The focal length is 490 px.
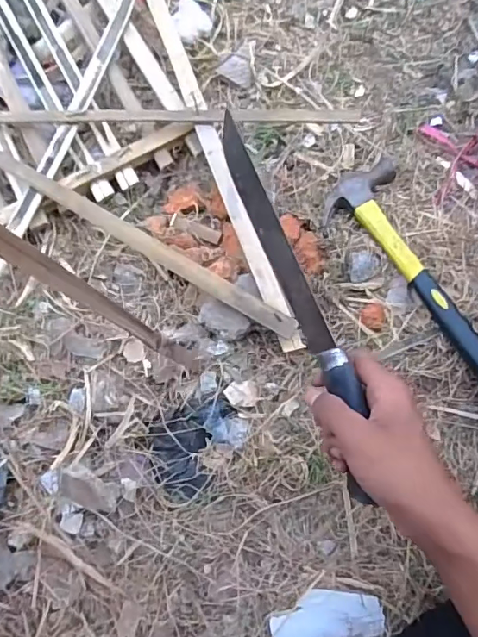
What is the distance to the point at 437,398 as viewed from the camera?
455 millimetres

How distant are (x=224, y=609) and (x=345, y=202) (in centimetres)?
41.2

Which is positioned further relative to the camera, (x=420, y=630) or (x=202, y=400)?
(x=202, y=400)

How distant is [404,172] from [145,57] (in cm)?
31.7

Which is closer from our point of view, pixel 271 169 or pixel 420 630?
pixel 420 630

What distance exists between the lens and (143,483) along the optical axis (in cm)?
47.1

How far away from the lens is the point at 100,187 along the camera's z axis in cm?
54.8

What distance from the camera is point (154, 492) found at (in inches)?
18.45

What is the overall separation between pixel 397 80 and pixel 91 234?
0.382 metres

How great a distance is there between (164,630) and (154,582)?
1.70 inches

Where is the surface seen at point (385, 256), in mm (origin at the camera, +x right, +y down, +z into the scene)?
(146, -61, 495)

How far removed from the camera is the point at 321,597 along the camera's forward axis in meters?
0.405

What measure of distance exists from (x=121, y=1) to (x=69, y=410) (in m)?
0.462

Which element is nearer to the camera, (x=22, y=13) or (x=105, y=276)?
(x=105, y=276)

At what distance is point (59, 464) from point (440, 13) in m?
0.652

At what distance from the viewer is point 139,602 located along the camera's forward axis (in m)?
0.454

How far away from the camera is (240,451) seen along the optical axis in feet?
1.504

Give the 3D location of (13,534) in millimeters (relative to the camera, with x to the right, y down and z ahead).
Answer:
(-222, 214, 480)

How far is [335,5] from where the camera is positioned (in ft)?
1.989

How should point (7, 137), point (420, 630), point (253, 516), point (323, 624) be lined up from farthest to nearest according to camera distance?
point (7, 137)
point (253, 516)
point (323, 624)
point (420, 630)

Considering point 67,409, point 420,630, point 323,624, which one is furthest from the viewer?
point 67,409

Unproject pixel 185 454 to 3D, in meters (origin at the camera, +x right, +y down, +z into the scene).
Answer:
(-0.052, 0.132, 0.471)

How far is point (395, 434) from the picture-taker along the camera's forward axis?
31.1cm
